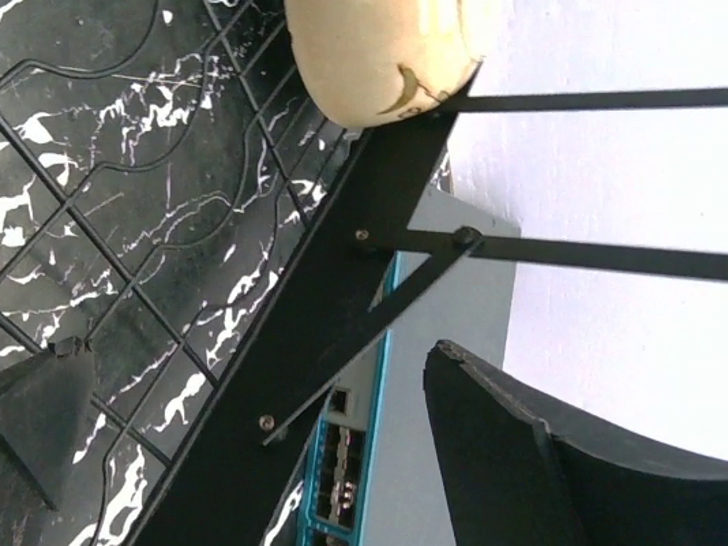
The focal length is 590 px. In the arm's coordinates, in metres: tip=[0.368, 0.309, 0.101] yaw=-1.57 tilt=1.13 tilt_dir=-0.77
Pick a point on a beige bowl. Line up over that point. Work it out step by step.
Beige bowl: at (391, 7)
Spot straight below the gripper: (46, 310)
Offset right in the picture ≈ 0.110 m
Offset up in the picture ≈ 0.109 m
Picture right, in the arm's axes = (cos(yaw), sin(yaw)) = (cos(-1.57), sin(-1.57)) = (0.001, -1.000)
Picture up, in the arm's axes = (-sin(yaw), cos(yaw)) = (1.000, 0.001)
Move = offset right · picture right + offset up · picture up = 0.110 · (0.001, -1.000) + 0.109 · (1.000, 0.001) = (0.109, -0.110) m
Goal = tip + move = (0.368, 0.309) + (0.109, -0.110) = (0.477, 0.199) m
Length of the move = √(0.109² + (-0.110)²) = 0.155 m
Lined up before the move (within 0.02 m)? 0.155 ≥ 0.02, so no
